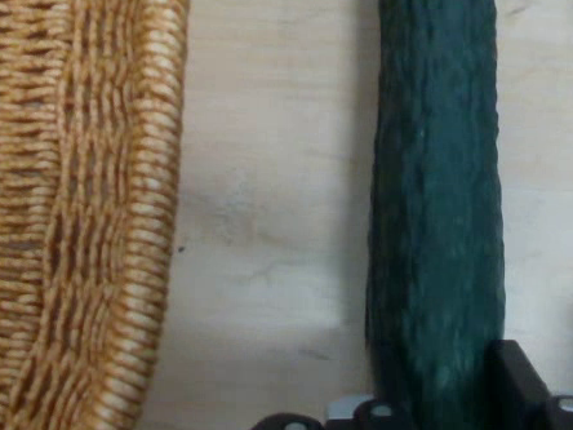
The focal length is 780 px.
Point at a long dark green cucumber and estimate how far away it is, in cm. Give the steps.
Position in the image: (435, 182)
Edge pixels: (369, 246), (502, 246)
Size in pixels = 502 − 369 = 133 px
Real size ≈ 3.3 cm
Depth = focal length × real size / size in pixels = 780 × 3.3 / 133 = 19.4 cm
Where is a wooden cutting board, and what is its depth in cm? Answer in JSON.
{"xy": [267, 245], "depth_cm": 22.0}
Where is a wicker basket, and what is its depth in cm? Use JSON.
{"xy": [22, 245], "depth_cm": 22.0}
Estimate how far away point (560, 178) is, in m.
0.223
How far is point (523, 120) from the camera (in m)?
0.225
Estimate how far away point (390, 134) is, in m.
0.202
